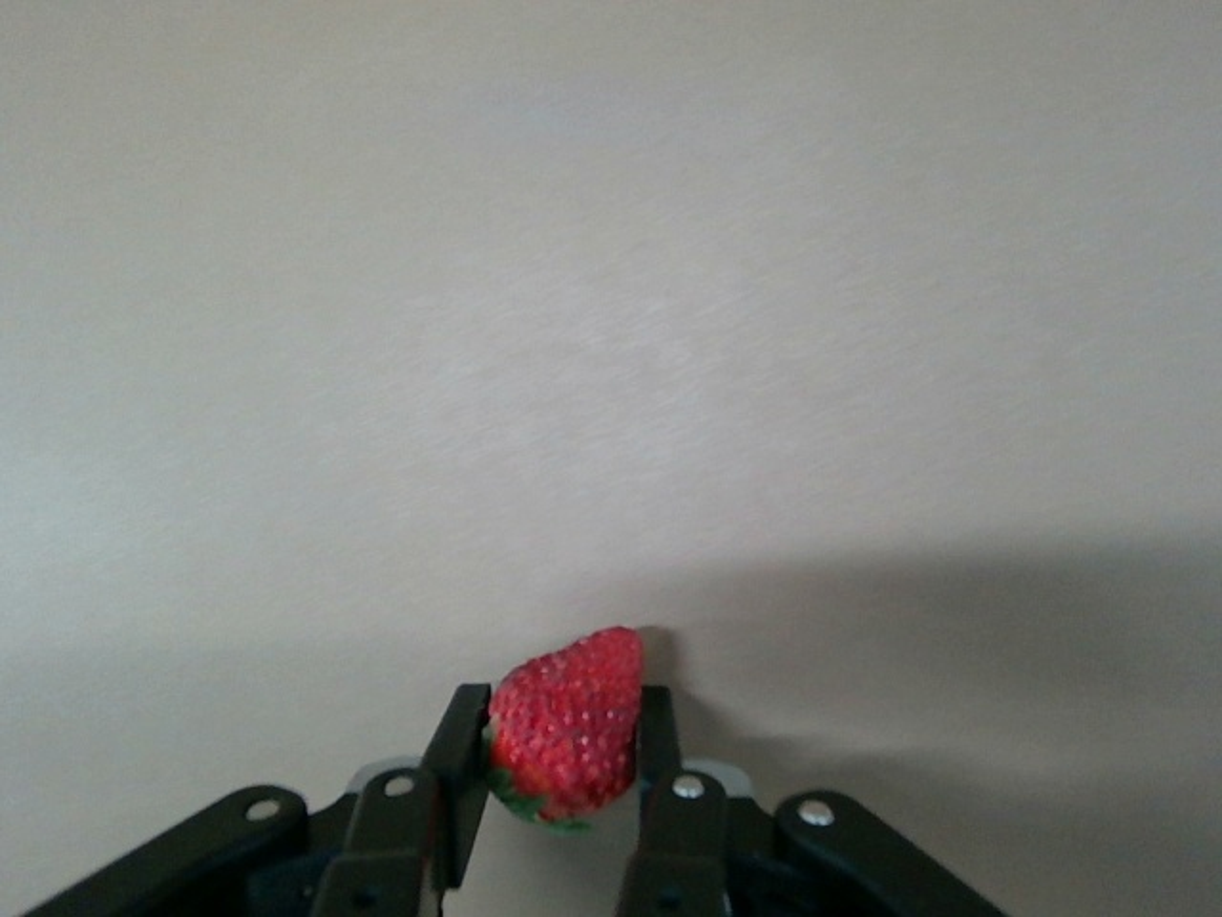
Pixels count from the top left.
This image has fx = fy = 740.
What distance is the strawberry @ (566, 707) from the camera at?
132 mm
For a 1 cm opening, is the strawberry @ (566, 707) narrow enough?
no
